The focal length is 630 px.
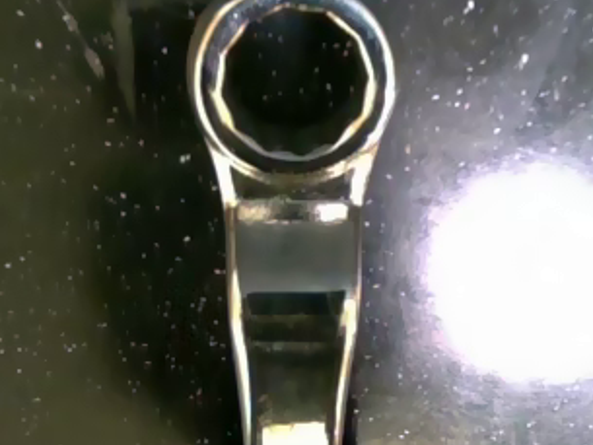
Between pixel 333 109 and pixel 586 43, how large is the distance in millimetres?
33

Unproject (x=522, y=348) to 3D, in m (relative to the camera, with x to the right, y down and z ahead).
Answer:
(0.033, 0.018, 0.092)

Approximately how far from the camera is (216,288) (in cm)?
8.6

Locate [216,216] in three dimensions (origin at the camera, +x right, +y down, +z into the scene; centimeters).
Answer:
(-1.1, -0.1, 8.3)

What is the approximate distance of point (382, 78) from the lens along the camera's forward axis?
0.246ft

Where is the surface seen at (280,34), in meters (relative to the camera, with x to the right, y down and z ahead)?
(-0.002, -0.022, 0.077)

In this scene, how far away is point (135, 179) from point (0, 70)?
0.021 metres

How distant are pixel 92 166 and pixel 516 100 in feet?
0.181

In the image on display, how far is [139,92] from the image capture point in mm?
79

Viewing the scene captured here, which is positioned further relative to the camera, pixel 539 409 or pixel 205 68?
pixel 539 409

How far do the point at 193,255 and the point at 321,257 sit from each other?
0.019 m

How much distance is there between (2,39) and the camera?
7.6 centimetres

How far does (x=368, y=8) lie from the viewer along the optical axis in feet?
0.257

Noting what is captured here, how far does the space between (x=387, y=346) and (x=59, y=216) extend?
0.049 metres

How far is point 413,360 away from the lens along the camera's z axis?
92mm

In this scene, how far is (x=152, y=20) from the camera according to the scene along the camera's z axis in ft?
0.251

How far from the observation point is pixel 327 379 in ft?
0.260

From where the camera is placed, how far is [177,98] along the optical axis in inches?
3.11
